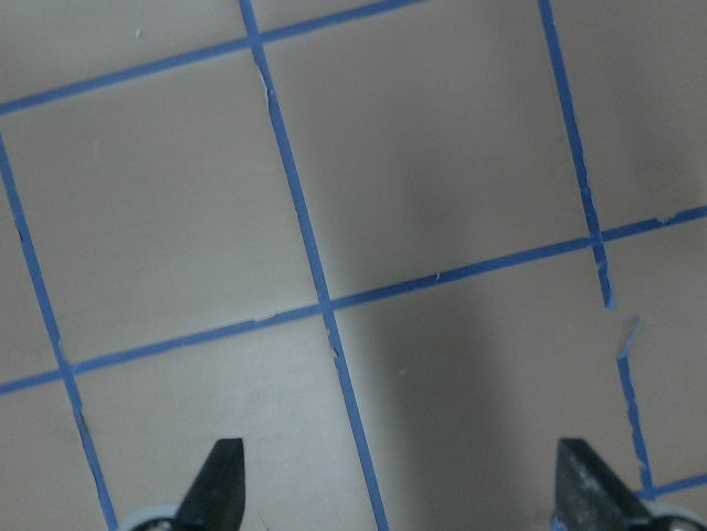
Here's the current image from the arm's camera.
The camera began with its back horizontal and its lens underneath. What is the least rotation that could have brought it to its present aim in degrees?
4

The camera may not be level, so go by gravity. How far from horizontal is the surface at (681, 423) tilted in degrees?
0

